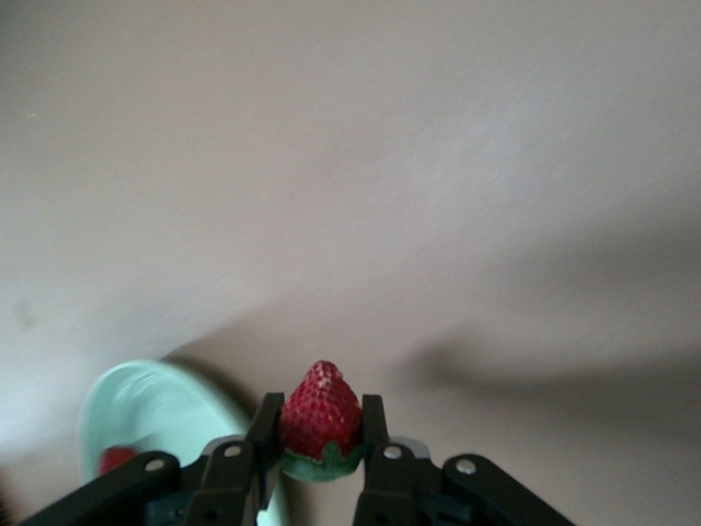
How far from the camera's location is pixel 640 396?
6.82 inches

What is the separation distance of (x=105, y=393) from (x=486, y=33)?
0.354m

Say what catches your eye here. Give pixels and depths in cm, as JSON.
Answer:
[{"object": "plate", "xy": [137, 415], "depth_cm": 33.6}]

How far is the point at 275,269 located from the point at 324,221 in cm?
4.5

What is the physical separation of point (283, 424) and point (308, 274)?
0.115 meters

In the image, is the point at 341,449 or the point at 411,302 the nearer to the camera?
the point at 341,449

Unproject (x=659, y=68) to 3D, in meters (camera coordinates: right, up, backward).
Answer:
(0.114, 0.073, -0.156)

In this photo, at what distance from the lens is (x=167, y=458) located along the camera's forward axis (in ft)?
0.371

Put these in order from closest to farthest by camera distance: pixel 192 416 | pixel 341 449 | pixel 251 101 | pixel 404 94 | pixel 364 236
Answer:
pixel 341 449 → pixel 404 94 → pixel 364 236 → pixel 251 101 → pixel 192 416

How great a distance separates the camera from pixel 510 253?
19.0 centimetres

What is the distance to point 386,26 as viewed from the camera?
20.3 centimetres

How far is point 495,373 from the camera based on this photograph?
200 millimetres

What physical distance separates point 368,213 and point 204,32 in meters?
0.156

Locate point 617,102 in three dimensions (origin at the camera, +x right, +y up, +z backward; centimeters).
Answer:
(10.3, 6.3, -16.4)

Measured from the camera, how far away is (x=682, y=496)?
171mm

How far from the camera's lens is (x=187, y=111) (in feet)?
0.889

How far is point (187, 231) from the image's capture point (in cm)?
28.6

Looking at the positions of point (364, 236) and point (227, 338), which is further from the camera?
point (227, 338)
